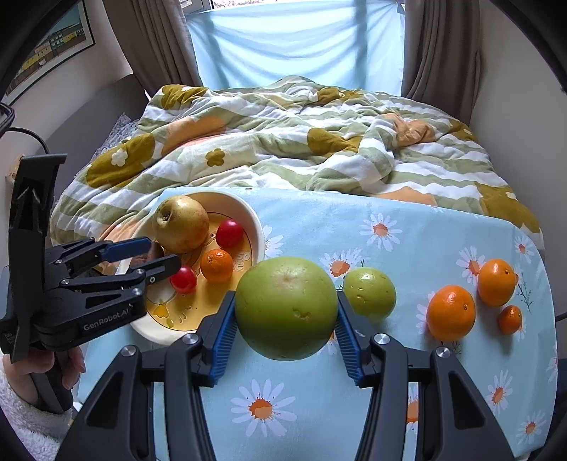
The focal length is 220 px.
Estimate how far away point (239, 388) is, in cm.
17.7
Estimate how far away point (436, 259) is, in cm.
22.1
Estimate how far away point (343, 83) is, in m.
1.069
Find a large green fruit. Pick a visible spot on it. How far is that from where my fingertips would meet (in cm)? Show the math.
Where the fingertips would meet: pixel (285, 302), depth ≈ 12.9 cm
Large green fruit: pixel (286, 309), depth ≈ 8.4 cm
Forward = object depth - fingertip depth = 8.4 - 12.9 = -4.5 cm
Right of the fingertips ≈ 0.0 cm
Down from the fingertips ≈ -1.0 cm
Distance = sqrt(forward^2 + right^2 + down^2) = sqrt((-4.5)^2 + 0.0^2 + (-1.0)^2) = 4.6 cm
